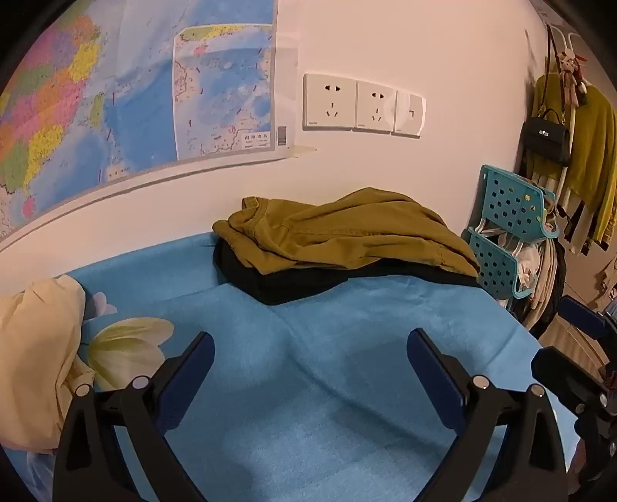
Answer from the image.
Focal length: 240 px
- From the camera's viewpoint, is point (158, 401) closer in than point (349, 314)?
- Yes
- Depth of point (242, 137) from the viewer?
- About 32.5 centimetres from the camera.
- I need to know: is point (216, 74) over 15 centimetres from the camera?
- Yes
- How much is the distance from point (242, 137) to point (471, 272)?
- ~42.7 centimetres
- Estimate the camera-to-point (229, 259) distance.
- The depth is 33.5 centimetres.
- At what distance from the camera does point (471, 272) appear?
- Maybe 32.6 centimetres.
